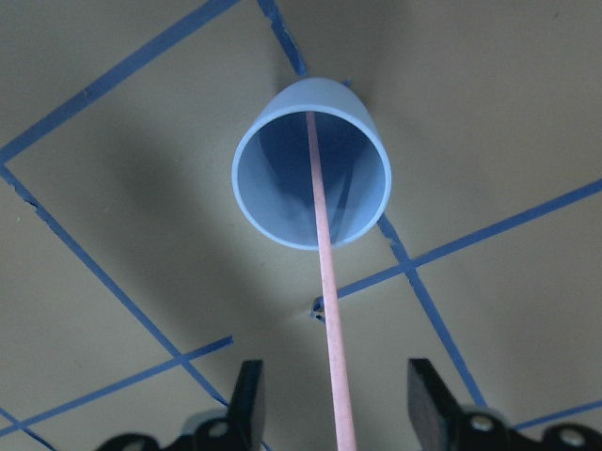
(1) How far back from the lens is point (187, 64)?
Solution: 29.2 cm
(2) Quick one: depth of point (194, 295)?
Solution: 39.3 cm
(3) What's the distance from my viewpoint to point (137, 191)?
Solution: 34.3 cm
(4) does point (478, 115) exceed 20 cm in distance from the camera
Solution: Yes
